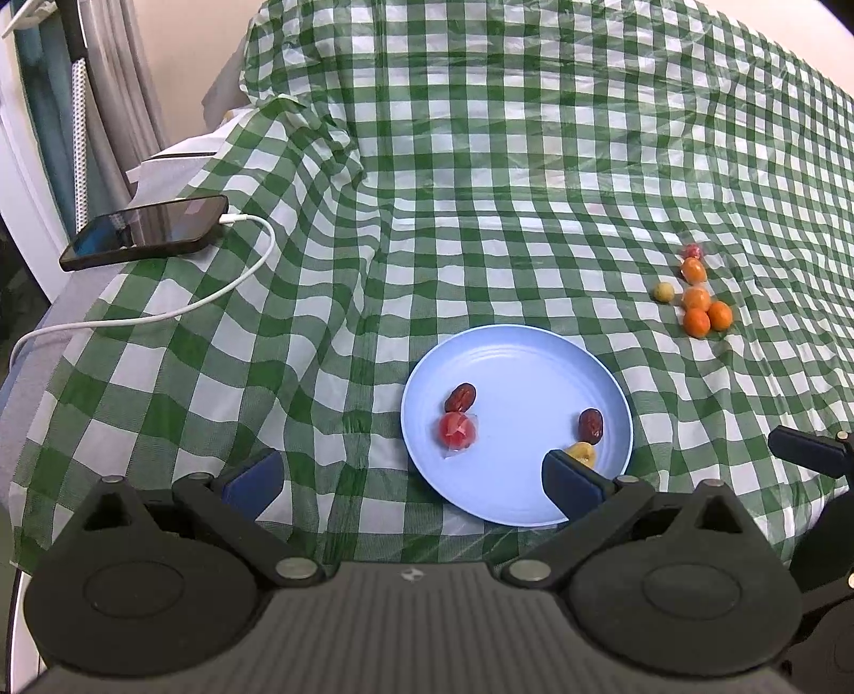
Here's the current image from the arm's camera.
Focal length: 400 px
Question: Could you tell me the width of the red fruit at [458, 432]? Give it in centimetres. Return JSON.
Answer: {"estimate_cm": 3.0}

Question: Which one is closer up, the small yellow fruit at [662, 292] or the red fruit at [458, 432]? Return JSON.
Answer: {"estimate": "red fruit"}

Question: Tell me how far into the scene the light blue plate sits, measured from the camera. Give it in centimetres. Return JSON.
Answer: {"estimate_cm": 35.8}

